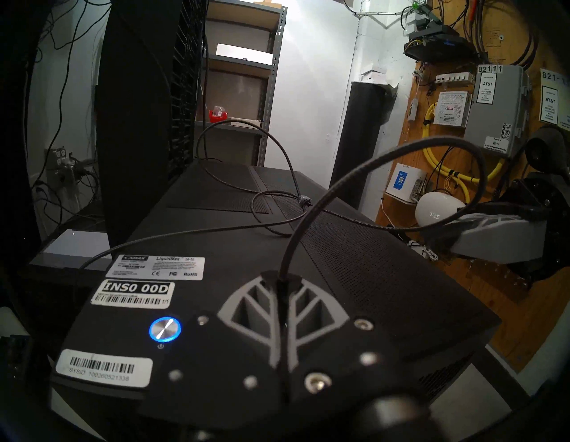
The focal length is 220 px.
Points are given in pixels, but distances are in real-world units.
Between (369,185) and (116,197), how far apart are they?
1638 millimetres

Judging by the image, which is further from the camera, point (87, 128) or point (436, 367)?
point (87, 128)

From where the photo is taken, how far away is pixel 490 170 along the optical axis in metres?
0.771

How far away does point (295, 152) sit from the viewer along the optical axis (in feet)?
5.682

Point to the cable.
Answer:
(364, 167)

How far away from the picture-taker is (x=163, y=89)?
34.1 cm

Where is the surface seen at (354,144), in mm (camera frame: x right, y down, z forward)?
(522, -553, 1557)

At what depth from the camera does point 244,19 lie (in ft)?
3.927

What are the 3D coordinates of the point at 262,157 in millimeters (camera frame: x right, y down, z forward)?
(-142, -420, 1457)

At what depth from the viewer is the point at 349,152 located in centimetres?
158.7

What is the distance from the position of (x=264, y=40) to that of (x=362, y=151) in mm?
1058

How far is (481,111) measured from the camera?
27.43 inches

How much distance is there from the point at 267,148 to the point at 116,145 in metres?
1.400

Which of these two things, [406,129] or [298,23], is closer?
[406,129]

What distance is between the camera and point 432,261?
1066 millimetres

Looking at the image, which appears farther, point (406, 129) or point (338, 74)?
point (338, 74)

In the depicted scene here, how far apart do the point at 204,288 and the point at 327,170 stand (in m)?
1.819

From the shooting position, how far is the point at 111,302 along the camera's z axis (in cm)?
11.8
